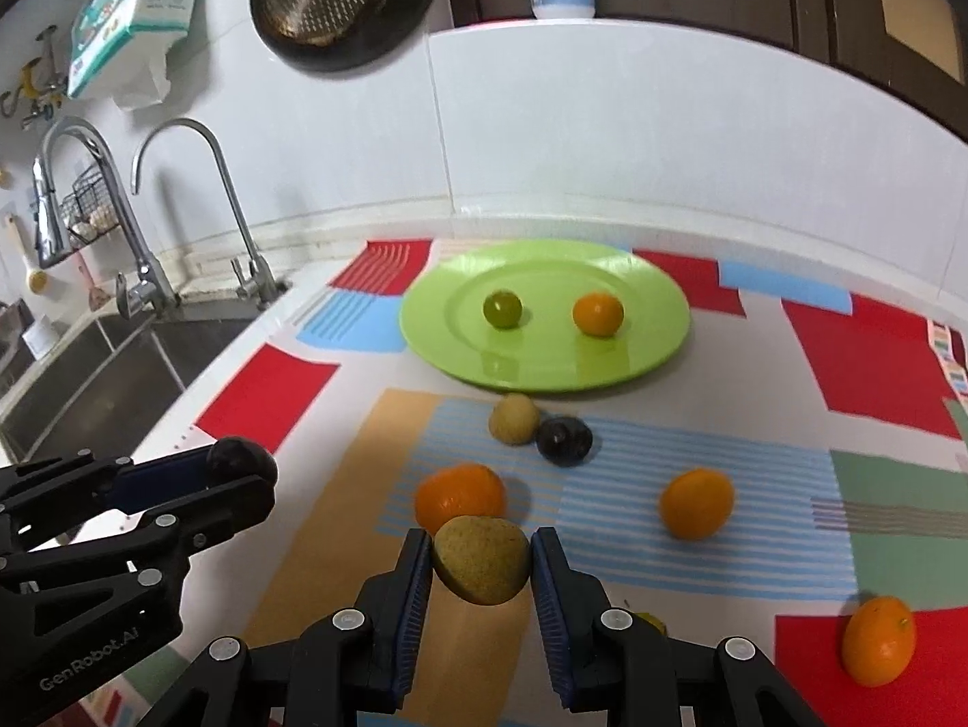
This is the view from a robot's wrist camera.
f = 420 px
Does the tan speckled fruit at [480, 556] fail to be nearer the camera than the small yellow fruit at [696, 504]?
No.

If the small yellow fruit at [696, 504] is dragged toward the tan speckled fruit at [480, 556], which side of the small yellow fruit at [696, 504] trails, left or right?
Right.

Of the two upright gridlines in a rule-of-thirds overlay, which one, right or left, is closer to the small yellow fruit at [696, 504]?
Right.

